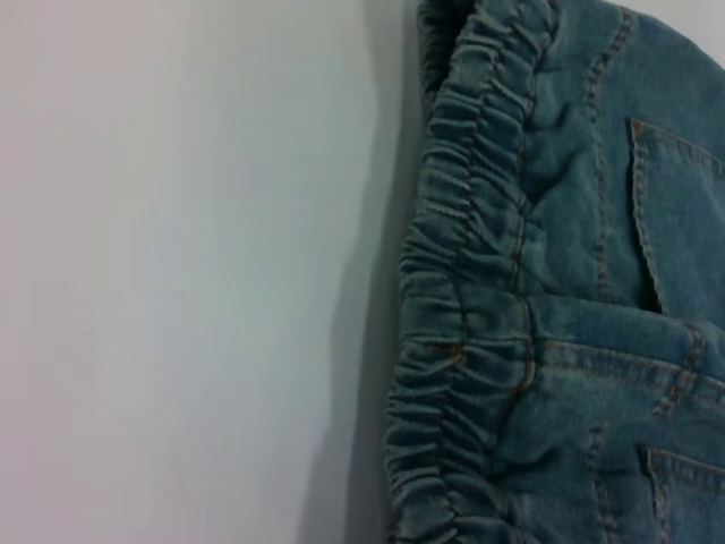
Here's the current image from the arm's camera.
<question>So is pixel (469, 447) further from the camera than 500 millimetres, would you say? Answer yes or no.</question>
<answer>No.</answer>
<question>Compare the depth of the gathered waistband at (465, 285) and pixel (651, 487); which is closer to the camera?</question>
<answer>The gathered waistband at (465, 285).</answer>
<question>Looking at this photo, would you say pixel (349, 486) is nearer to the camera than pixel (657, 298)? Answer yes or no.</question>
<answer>Yes.</answer>
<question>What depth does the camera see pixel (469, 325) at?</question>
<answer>245 millimetres.</answer>
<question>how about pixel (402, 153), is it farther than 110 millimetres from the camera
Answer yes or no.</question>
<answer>Yes.</answer>
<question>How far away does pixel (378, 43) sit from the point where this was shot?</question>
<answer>264 millimetres.</answer>
